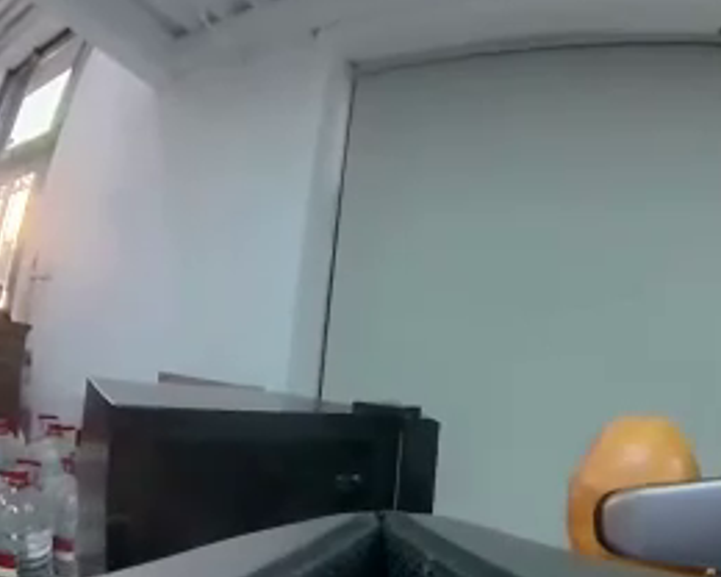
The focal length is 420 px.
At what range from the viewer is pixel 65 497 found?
4.704ft

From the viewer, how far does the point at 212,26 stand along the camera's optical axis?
7.546 feet

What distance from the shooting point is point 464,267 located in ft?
5.651

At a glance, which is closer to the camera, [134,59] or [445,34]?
[445,34]

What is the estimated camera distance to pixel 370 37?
198.7cm

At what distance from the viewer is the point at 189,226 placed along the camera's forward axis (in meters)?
2.097

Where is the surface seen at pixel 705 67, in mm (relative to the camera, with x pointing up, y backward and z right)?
(1024, -1448, 1540)

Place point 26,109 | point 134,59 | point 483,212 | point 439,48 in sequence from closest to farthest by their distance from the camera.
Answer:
point 483,212 < point 439,48 < point 134,59 < point 26,109

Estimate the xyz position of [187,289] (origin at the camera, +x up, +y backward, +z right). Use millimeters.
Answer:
(-2, -2011, -858)

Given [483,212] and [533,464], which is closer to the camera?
[533,464]

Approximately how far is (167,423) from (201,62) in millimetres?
2607

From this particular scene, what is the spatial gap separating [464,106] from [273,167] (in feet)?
3.107

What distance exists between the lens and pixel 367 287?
1882mm

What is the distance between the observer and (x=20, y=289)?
112.84 inches

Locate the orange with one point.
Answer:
(636,456)

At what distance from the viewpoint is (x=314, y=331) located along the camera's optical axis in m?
1.852

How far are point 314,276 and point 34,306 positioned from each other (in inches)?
93.34

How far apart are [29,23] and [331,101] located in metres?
5.930

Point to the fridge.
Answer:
(239, 456)
